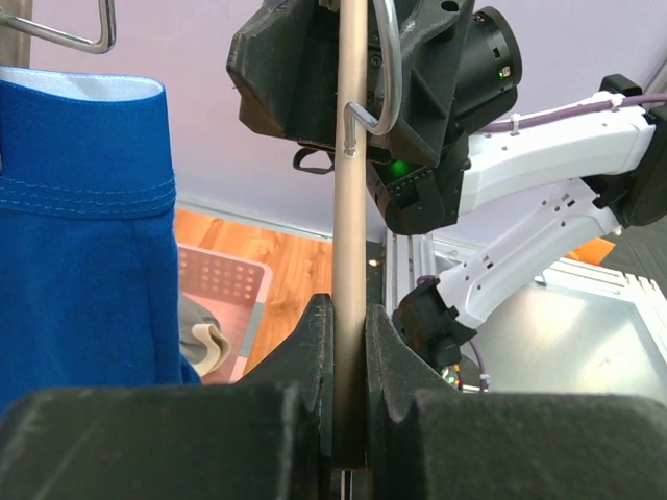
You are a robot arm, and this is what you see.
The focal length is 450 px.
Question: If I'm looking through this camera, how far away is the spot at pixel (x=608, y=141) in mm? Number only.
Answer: 361

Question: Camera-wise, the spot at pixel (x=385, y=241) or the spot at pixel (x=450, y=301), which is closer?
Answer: spot at pixel (x=450, y=301)

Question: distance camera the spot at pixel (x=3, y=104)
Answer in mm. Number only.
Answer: 95

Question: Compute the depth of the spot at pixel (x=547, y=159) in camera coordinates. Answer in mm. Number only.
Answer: 359

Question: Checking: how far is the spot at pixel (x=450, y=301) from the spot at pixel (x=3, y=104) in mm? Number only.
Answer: 465

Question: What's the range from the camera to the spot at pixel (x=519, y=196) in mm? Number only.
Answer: 780

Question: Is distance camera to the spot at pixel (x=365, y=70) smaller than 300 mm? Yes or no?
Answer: Yes

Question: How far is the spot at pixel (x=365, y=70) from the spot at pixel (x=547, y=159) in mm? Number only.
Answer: 266

